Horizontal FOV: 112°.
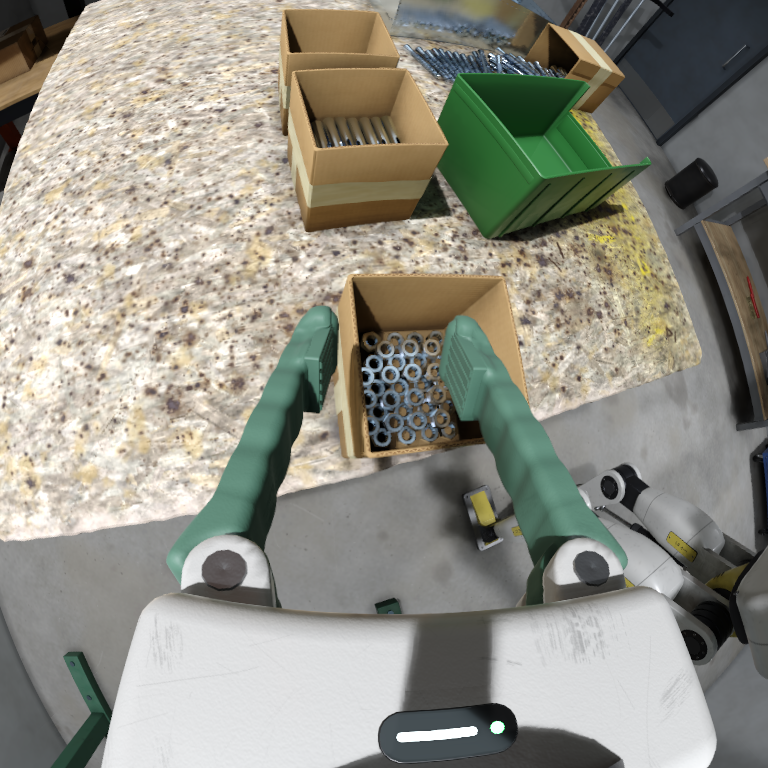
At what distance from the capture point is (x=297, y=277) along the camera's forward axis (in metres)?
0.355

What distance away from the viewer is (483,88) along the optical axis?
33.7cm

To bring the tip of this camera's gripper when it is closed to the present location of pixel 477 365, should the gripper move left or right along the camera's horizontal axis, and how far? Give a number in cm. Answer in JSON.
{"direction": "right", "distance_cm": 3.2}

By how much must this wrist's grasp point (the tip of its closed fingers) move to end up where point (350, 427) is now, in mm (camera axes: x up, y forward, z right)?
(-48, 93, -26)

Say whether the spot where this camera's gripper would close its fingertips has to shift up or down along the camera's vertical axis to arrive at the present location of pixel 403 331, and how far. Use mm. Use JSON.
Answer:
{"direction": "up", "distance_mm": 32}

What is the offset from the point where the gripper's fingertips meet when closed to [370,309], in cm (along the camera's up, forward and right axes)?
(4.0, 12.3, -1.3)

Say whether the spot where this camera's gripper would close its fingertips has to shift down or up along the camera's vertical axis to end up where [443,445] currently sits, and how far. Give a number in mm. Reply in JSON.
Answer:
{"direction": "down", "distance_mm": 55}

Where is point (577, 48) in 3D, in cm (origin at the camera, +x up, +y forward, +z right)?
(55.3, 41.9, 31.9)

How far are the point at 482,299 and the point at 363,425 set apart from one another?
14.6 cm

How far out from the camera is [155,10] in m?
0.390

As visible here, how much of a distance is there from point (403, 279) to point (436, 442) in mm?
163

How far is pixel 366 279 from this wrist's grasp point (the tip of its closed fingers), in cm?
8.5

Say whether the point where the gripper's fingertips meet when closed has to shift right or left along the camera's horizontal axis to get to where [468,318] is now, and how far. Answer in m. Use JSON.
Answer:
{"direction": "right", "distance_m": 0.033}

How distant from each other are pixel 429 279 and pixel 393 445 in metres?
0.154

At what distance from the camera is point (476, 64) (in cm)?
48.4

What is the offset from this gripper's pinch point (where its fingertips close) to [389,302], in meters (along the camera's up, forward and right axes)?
(0.043, 0.113, 0.001)

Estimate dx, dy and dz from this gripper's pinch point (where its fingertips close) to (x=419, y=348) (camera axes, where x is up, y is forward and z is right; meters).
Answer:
(0.015, 0.184, 0.030)

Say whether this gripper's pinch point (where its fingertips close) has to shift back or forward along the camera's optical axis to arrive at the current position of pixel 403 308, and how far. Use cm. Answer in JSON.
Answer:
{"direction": "forward", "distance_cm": 12.9}

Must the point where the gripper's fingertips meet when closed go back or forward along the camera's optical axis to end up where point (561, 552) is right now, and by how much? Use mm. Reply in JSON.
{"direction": "back", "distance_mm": 102}

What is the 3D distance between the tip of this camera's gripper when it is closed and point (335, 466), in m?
0.184
